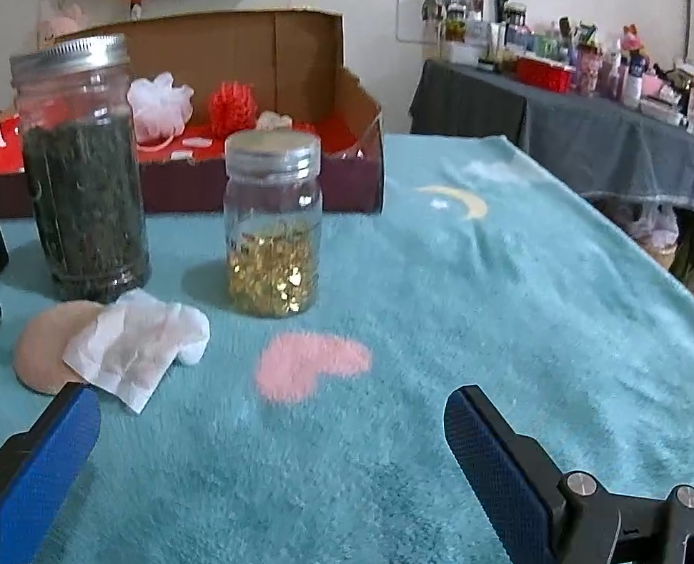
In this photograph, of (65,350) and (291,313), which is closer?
(65,350)

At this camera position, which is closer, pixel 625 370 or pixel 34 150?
pixel 34 150

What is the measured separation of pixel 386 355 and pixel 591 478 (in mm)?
116

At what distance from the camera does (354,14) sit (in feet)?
3.858

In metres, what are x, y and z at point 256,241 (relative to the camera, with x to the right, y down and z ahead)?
(-0.038, -0.017, 0.182)

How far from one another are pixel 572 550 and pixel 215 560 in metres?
0.093

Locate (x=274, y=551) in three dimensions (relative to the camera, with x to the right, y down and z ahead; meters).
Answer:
(-0.017, 0.076, 0.107)

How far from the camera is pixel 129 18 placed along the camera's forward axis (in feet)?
3.522

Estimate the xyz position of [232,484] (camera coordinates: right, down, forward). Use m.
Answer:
(-0.033, 0.064, 0.124)

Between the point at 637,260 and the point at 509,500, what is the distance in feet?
0.898

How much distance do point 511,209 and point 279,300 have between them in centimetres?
22.0

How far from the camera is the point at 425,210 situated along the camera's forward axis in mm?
315

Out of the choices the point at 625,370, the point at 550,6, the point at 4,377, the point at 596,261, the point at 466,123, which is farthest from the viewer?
the point at 550,6

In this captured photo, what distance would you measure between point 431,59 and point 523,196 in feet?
3.419

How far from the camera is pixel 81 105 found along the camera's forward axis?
146mm

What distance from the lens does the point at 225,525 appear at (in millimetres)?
112

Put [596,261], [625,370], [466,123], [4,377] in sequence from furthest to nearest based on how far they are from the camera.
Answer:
[466,123] → [596,261] → [625,370] → [4,377]

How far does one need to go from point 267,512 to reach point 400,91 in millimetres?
1398

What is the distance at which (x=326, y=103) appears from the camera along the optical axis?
490mm

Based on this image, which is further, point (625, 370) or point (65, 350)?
point (625, 370)

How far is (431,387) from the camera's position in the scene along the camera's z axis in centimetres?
16.9

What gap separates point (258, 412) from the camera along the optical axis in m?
0.151

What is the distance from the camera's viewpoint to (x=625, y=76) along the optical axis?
3.369 feet
